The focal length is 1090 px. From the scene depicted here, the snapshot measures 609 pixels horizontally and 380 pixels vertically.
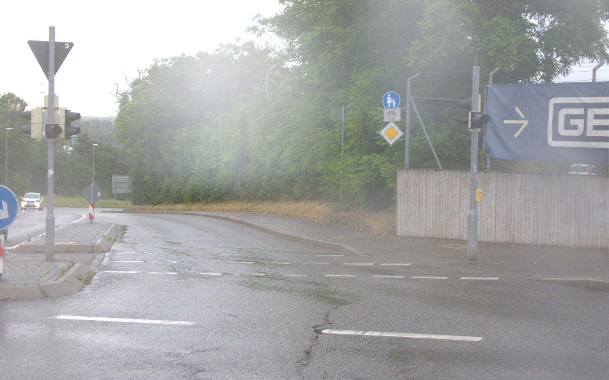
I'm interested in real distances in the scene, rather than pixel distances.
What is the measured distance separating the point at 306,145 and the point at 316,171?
2.13 meters

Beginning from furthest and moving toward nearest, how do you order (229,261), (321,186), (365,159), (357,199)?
(321,186) > (357,199) > (365,159) > (229,261)

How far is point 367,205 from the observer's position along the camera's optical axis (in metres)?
33.1

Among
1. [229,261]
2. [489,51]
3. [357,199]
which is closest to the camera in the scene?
[229,261]

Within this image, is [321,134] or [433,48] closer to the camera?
[433,48]

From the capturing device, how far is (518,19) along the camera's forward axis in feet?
86.3

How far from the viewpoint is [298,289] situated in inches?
570

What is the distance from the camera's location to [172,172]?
7995 cm

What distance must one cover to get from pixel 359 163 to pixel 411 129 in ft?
22.8

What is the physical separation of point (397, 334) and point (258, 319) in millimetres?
1663

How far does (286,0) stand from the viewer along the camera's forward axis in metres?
45.0

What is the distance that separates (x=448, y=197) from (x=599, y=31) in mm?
6215

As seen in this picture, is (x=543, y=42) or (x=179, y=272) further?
(x=543, y=42)

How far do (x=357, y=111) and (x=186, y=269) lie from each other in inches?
646

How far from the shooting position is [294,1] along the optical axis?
39247mm

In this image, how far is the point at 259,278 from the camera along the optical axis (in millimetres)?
15906

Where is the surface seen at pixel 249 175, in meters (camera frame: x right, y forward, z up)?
(-2.77, 56.74, 0.56)

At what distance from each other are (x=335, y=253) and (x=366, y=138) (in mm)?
9706

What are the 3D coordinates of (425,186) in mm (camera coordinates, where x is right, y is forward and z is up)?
(2699, 23771, -1)

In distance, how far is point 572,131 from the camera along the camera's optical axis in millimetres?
20642

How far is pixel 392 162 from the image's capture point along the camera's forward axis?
27185 millimetres

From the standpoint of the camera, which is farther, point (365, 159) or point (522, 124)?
point (365, 159)

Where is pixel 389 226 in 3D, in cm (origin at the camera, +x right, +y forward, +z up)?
(213, 2675, -98)
